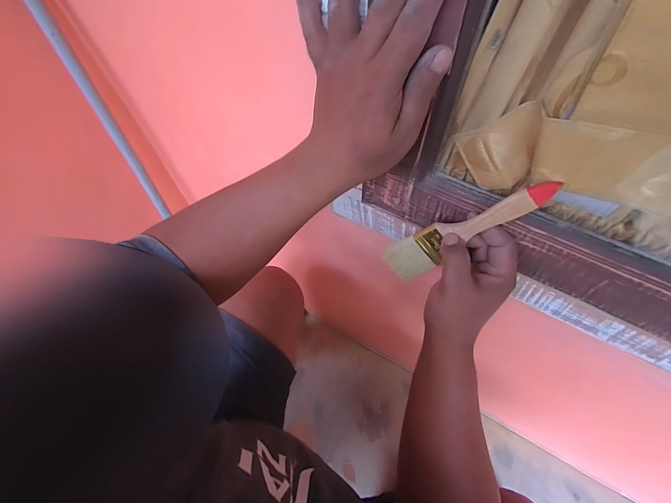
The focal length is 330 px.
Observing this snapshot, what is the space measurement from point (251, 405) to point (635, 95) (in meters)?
0.498

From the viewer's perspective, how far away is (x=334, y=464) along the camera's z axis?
0.776 m

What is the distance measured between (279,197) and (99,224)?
1.522 feet

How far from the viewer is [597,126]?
0.227m

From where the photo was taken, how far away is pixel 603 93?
212mm

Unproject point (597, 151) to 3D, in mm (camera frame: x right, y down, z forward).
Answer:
(192, -73, 240)

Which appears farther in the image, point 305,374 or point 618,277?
point 305,374

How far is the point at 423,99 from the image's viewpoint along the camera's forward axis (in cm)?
23.4

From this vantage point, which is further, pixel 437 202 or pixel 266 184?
pixel 437 202

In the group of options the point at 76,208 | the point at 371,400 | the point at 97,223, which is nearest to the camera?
the point at 76,208

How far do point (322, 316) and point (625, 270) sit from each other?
0.751 meters

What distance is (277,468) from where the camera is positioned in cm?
29.2

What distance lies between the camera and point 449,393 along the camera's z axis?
1.097ft

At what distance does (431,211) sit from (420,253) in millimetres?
50

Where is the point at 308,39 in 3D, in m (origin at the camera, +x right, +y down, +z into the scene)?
(-0.021, -0.163, 0.251)

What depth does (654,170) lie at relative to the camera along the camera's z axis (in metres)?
0.229

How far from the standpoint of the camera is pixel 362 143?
242mm

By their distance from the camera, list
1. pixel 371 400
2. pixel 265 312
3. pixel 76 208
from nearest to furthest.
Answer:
pixel 265 312 < pixel 76 208 < pixel 371 400

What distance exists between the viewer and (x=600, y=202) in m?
0.273

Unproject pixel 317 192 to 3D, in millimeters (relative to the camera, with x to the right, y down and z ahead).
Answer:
(-15, -52, 286)

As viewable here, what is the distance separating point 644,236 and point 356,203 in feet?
0.932

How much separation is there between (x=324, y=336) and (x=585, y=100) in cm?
81.5

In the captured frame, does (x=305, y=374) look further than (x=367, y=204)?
Yes
